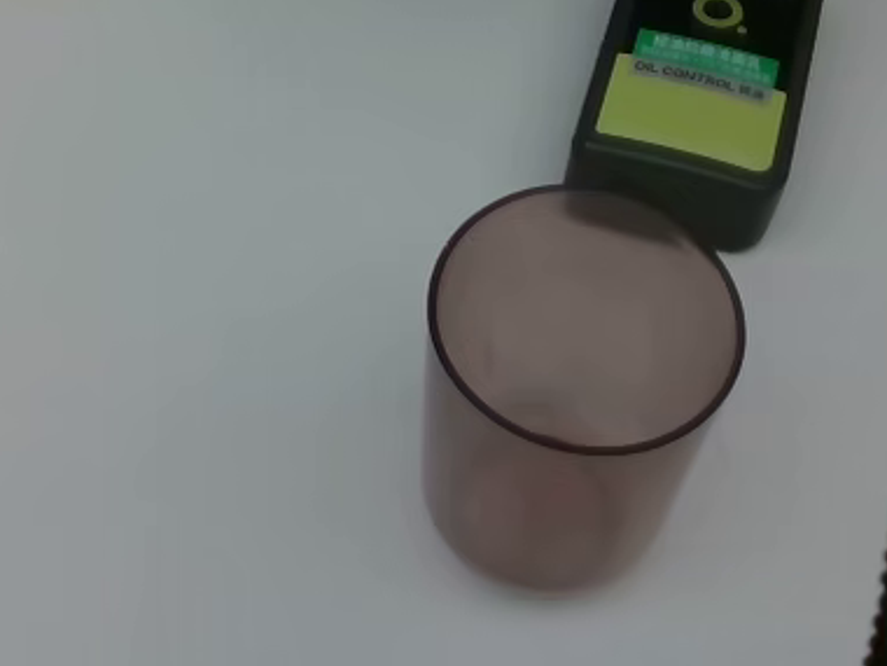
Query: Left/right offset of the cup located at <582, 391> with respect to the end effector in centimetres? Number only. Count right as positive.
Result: +5
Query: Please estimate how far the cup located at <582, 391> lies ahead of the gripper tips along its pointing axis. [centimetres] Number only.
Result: 23
